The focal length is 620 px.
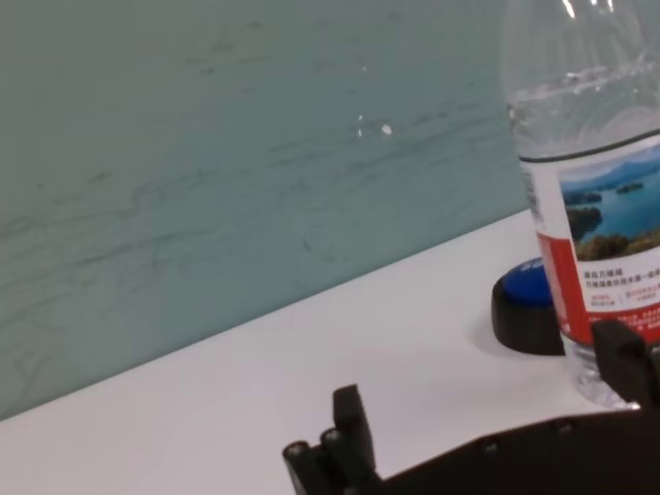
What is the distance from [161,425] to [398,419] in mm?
175

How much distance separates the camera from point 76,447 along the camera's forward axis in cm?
42.9

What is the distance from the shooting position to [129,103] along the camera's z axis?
0.501 m

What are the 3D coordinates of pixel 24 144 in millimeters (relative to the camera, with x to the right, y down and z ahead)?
(-242, -88, 483)

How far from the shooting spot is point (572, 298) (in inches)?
11.19

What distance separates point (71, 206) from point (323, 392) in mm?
263

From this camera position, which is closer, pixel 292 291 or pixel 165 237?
pixel 165 237

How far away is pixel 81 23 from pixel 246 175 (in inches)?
6.71

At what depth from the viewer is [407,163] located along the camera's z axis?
0.587 m

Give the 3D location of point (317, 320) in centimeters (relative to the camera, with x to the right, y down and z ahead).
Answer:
(-1.7, 5.1, 51.8)

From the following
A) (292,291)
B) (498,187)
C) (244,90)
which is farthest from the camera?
(498,187)

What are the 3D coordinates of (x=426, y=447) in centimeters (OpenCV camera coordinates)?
(4.4, 9.4, 31.1)

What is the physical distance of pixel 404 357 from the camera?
1.341ft

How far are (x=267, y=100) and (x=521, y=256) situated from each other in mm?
253

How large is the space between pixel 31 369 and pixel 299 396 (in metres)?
0.255

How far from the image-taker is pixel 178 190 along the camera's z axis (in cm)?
52.6

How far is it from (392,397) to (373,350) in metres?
0.070

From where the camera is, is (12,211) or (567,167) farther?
(12,211)

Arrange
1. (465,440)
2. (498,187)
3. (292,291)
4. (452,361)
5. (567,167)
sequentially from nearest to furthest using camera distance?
(567,167) < (465,440) < (452,361) < (292,291) < (498,187)

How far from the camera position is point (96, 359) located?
531mm

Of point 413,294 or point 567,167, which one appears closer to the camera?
point 567,167

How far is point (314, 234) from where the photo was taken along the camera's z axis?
571 mm

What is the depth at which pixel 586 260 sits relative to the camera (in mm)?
270
